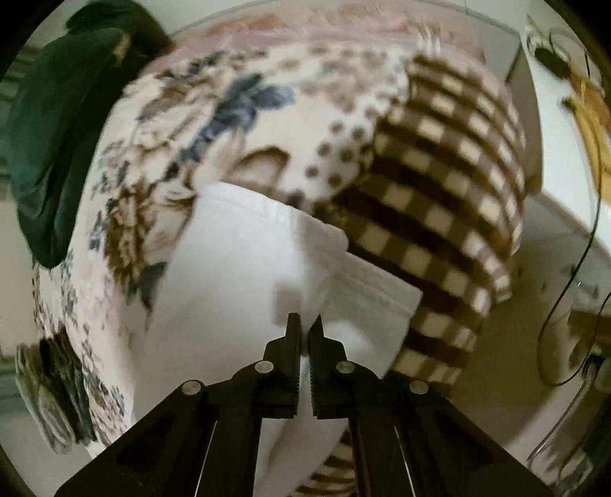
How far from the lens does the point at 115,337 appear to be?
231mm

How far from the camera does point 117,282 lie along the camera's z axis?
24.1 cm

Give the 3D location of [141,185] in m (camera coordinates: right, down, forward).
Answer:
(-0.229, -0.100, 0.246)

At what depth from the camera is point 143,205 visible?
238 mm

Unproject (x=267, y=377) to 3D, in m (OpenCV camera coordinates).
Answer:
(-0.015, 0.044, 0.078)

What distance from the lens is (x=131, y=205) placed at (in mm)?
248

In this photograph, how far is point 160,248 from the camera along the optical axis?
0.711 feet

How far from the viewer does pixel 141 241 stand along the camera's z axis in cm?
23.1

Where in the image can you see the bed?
(237, 99)

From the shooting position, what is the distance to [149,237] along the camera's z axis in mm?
226

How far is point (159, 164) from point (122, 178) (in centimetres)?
10.9

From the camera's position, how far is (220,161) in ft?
0.673
